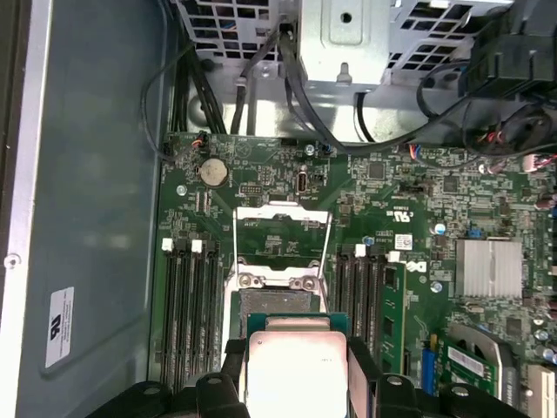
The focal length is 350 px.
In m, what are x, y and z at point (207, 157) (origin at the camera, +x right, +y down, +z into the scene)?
(-0.052, -0.042, 0.260)

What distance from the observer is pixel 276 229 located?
25.9 centimetres

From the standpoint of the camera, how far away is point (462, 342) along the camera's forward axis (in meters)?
0.22

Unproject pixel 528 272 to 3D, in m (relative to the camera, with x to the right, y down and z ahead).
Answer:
(0.193, 0.046, 0.262)

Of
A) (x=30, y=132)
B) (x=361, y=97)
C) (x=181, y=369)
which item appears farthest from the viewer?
(x=361, y=97)

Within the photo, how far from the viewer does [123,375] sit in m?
0.21

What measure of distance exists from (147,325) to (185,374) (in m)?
0.04

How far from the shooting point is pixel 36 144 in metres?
0.11

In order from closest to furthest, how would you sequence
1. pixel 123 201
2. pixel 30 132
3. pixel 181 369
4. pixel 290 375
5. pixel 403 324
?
1. pixel 30 132
2. pixel 290 375
3. pixel 123 201
4. pixel 403 324
5. pixel 181 369

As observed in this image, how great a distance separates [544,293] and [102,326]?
0.31 meters

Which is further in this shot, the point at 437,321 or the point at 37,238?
the point at 437,321

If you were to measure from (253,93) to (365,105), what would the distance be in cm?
9.2

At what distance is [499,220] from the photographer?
264 millimetres

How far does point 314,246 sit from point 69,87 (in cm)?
18.2

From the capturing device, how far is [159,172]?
0.26 metres

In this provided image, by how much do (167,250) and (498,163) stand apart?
0.25 metres

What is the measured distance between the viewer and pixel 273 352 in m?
0.14

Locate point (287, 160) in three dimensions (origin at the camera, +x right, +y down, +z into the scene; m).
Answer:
(0.008, -0.039, 0.262)

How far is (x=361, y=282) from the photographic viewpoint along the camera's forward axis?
0.26m

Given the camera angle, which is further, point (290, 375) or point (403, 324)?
point (403, 324)

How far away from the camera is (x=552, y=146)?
10.33 inches

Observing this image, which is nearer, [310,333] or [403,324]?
[310,333]

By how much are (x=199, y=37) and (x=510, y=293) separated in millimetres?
289
